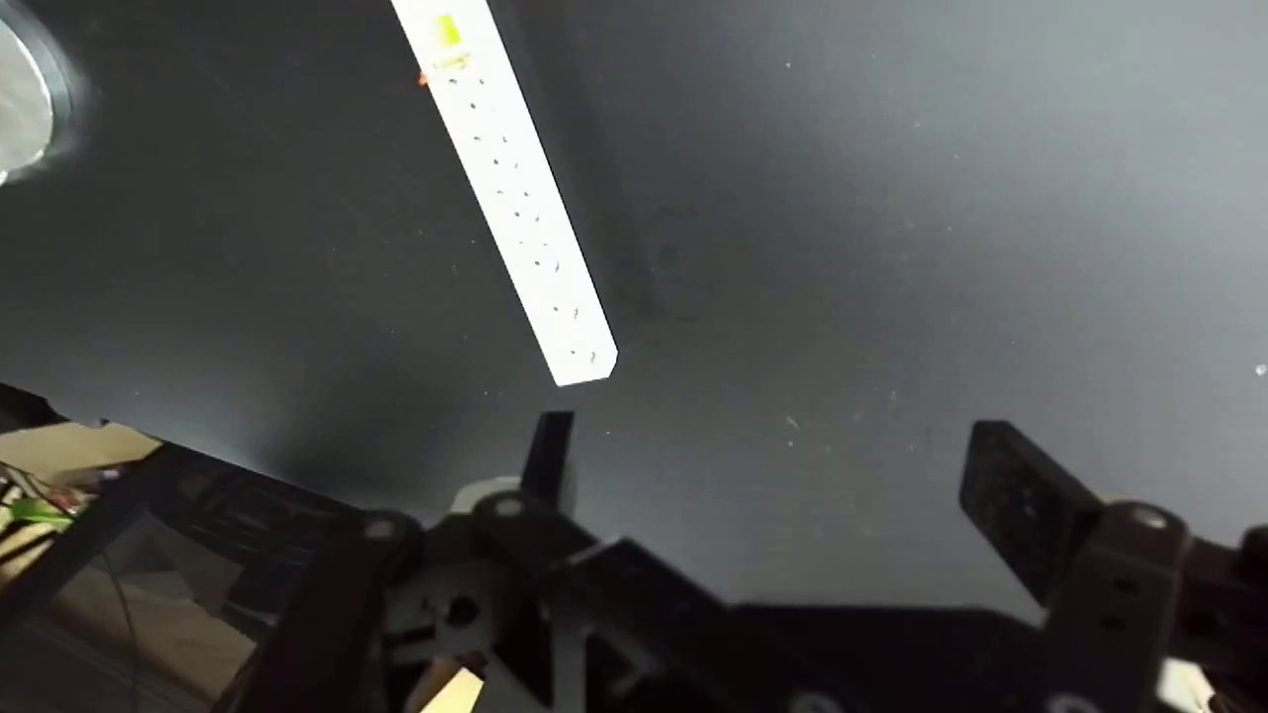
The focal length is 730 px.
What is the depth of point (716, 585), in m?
0.79
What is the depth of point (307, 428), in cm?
75.3
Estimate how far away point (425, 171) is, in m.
0.58
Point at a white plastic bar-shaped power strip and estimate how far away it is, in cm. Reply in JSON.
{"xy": [451, 31], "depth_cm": 49.4}
